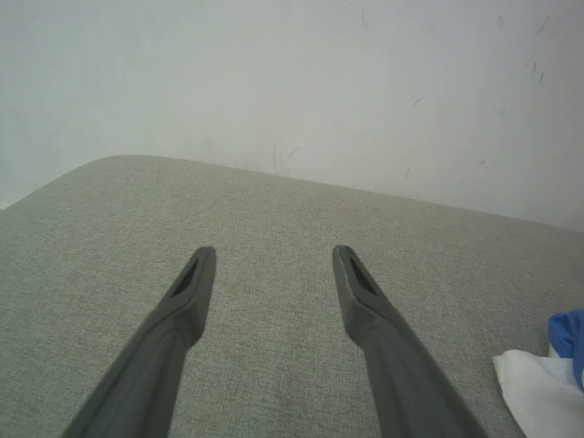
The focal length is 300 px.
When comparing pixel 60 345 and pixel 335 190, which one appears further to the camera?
pixel 335 190

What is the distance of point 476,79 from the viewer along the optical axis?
1.601ft

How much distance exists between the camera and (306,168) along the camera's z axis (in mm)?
623

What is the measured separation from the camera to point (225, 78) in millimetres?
544

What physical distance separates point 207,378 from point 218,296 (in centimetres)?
6.5

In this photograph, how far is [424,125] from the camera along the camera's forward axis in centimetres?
54.0

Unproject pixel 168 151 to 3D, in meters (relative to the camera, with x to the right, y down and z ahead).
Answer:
(-0.271, -0.147, 0.648)

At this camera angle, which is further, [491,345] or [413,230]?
[413,230]

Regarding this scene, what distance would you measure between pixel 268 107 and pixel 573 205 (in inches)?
24.66

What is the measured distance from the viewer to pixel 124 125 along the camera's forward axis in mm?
625

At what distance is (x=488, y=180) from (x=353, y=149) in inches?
10.45

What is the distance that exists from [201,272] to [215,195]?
317 mm

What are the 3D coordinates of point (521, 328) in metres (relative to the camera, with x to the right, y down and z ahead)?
(0.193, 0.093, 0.253)

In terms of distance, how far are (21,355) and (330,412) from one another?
21.1cm

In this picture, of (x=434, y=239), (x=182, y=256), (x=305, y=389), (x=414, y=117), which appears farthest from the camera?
(x=414, y=117)

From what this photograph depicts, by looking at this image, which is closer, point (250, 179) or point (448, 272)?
point (448, 272)

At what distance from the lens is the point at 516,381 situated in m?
0.20

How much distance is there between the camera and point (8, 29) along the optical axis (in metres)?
0.54

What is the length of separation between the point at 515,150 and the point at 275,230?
49.0cm

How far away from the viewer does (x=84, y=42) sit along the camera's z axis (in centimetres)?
53.8

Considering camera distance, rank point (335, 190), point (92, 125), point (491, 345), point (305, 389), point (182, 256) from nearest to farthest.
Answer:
1. point (305, 389)
2. point (491, 345)
3. point (182, 256)
4. point (335, 190)
5. point (92, 125)

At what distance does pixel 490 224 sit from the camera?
1.359 ft

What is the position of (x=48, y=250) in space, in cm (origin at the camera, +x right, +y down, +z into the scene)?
(-23.4, 3.0, 27.9)
